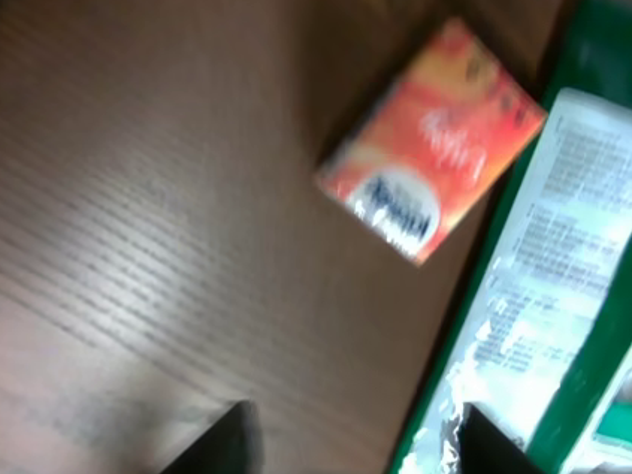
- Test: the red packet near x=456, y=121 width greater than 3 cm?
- Yes.
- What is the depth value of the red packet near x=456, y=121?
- 17.8 cm.
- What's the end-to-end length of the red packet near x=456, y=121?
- My estimate is 7.5 cm.
